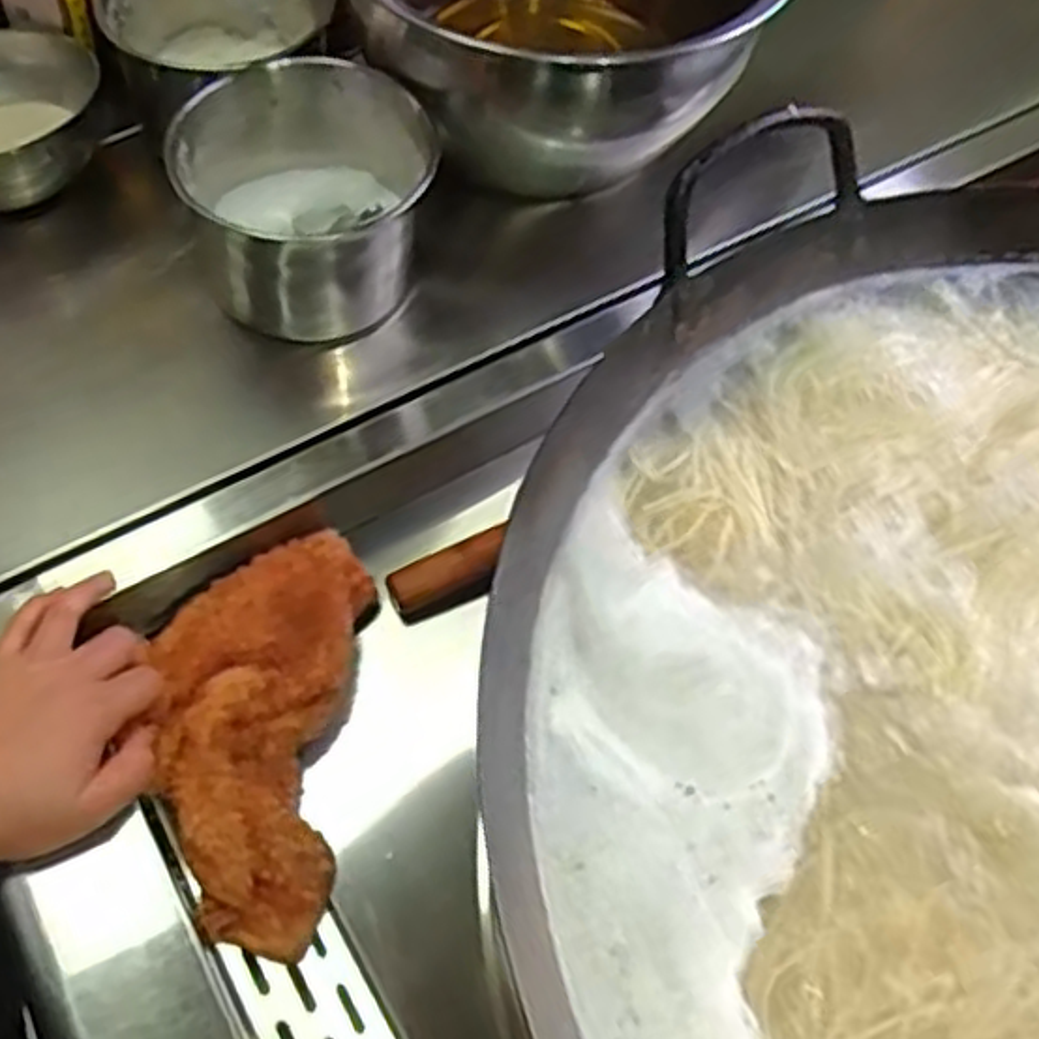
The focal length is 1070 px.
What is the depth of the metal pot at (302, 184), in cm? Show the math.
Edge pixels: (300, 57), (300, 345)
Real size ≈ 17.5 cm
Size in pixels = 345 - 57 = 288 px
Distance from the camera = focal length × real size / size in pixels = 1070 × 17.5 / 288 = 65.0 cm
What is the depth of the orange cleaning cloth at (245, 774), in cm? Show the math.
Edge pixels: (321, 531), (256, 957)
Real size ≈ 21.9 cm
Size in pixels = √((321 - 256)² + (957 - 531)²) = 431 px
Distance from the camera = focal length × real size / size in pixels = 1070 × 21.9 / 431 = 54.4 cm
